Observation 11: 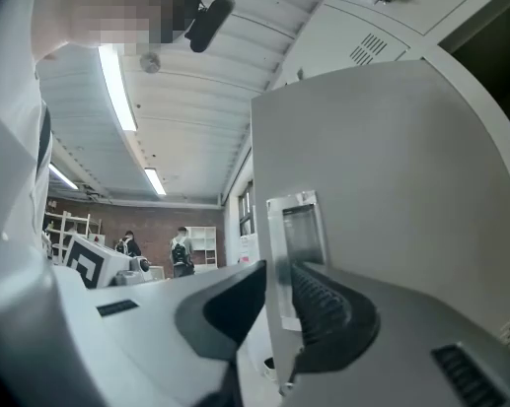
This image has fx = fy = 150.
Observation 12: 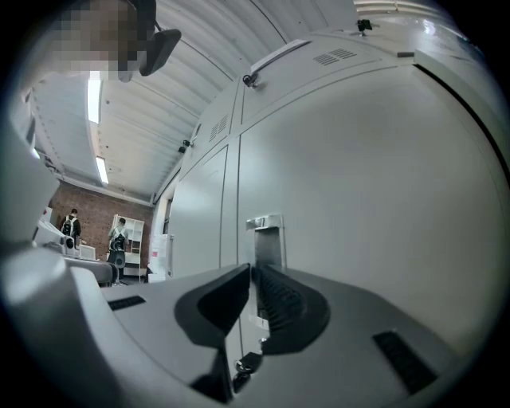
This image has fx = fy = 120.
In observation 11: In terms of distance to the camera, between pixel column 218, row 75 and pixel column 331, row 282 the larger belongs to pixel column 218, row 75.
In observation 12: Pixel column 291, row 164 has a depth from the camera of 0.1 m.
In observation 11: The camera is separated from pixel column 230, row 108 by 1.8 m.
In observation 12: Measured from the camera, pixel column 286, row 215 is 0.1 m away.
